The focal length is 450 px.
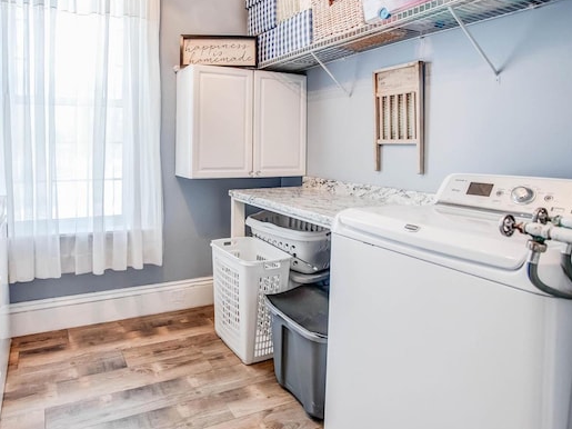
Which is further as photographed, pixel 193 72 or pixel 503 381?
pixel 193 72

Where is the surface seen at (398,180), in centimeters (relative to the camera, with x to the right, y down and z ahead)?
(58, -18, 234)

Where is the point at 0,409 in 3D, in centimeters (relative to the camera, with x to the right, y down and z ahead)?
(-121, 83, 186)

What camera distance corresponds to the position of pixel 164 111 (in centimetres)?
292

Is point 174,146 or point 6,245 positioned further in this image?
point 174,146

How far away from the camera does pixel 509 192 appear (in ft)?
4.78

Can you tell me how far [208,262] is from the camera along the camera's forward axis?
3228 mm

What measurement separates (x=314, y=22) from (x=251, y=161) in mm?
935

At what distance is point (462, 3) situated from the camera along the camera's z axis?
1.68 meters

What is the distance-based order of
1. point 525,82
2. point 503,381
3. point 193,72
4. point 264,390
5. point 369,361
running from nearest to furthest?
1. point 503,381
2. point 369,361
3. point 525,82
4. point 264,390
5. point 193,72

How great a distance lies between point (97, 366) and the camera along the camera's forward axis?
2.30m

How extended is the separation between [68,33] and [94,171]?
31.0 inches

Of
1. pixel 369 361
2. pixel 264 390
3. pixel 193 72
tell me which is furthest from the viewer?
pixel 193 72

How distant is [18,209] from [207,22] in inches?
66.8

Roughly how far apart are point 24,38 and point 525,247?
2579mm

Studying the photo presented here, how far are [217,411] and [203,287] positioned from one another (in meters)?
1.34

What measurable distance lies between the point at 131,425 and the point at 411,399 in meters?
1.20

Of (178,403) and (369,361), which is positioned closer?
(369,361)

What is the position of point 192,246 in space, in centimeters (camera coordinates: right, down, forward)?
(-66, 22, 315)

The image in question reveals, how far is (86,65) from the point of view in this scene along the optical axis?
99.9 inches

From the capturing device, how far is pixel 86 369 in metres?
2.26

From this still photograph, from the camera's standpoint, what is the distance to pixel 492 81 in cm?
186

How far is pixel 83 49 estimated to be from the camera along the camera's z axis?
8.28ft
